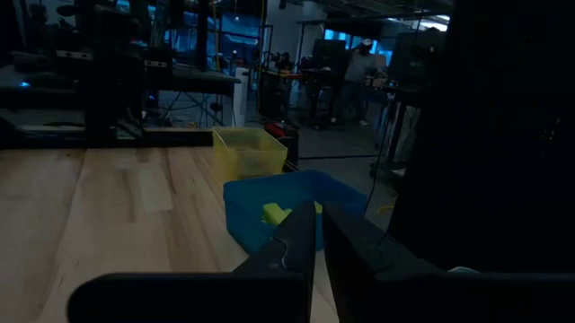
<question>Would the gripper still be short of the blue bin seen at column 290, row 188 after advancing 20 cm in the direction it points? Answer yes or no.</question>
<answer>Yes</answer>
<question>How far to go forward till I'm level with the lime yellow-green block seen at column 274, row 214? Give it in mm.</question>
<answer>270</answer>
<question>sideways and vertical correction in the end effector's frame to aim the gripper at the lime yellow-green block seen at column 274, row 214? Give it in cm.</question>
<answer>left by 3.3, down by 16.0</answer>
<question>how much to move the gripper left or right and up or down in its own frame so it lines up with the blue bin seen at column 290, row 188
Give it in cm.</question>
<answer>left by 1.0, down by 15.5</answer>
